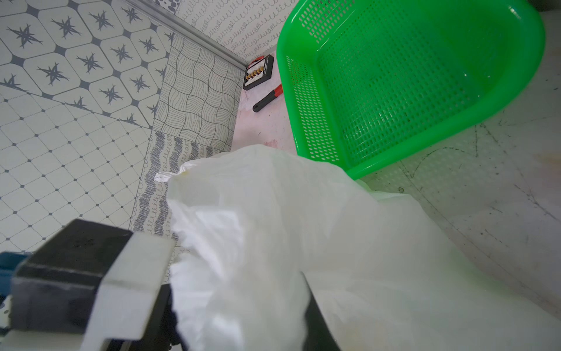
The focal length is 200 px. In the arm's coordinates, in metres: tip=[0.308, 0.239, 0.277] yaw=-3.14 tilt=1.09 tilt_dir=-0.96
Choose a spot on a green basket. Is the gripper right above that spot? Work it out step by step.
Green basket: pixel (396, 72)
Where the gripper would land: (423, 262)
Offset right in the picture ≈ 0.023 m (measured parallel to the ground, though from here the point appears left of the landing spot)
Offset up in the picture ≈ 0.272 m
Picture right, in the arm's axes = (cos(yaw), sin(yaw)) = (cos(-3.14), sin(-3.14)) = (-1.000, -0.002)
Picture up, in the arm's axes = (-sin(yaw), cos(yaw)) = (0.002, -1.000)
Move = offset right · picture right + offset up · picture up = 0.023 · (-1.000, -0.002) + 0.272 · (0.002, -1.000) = (-0.022, -0.272) m
New position = tip + move = (0.308, 0.239) + (-0.022, -0.272) = (0.286, -0.033) m
Length of the move = √((-0.022)² + (-0.272)²) = 0.273 m
Lined up (within 0.02 m)? 0.273 ≥ 0.02, so no
